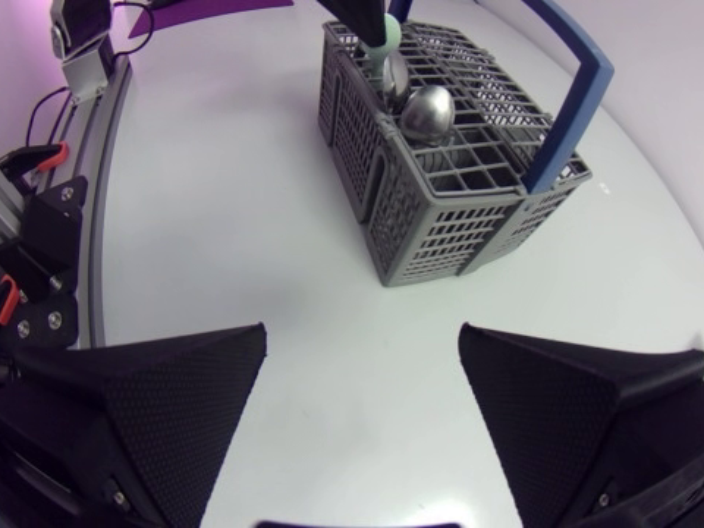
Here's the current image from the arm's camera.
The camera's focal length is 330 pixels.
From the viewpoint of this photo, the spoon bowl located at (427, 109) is 6.4 inches away.
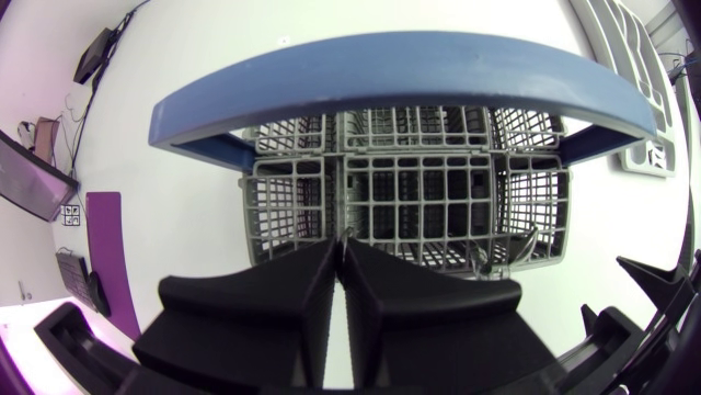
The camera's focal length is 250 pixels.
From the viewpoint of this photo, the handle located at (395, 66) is 1.7 inches away.
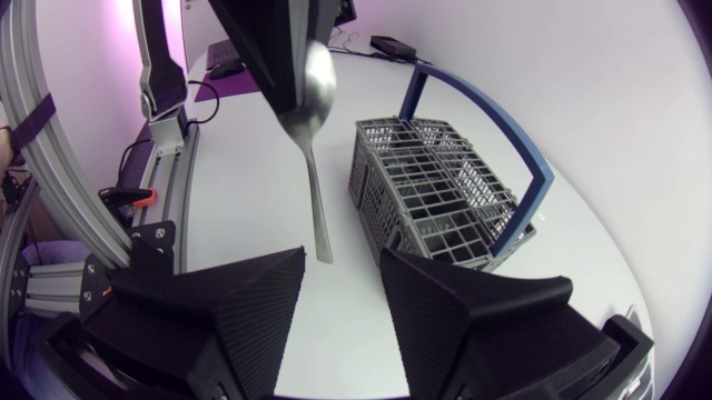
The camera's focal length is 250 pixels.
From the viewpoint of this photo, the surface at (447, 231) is 8.1 inches away.
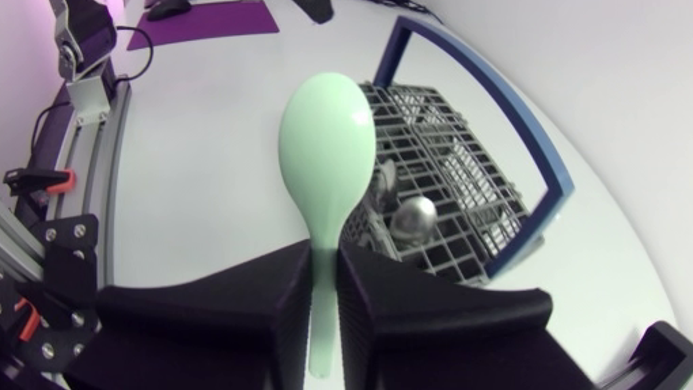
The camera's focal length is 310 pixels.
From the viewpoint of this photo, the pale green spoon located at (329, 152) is 3.7 inches away.
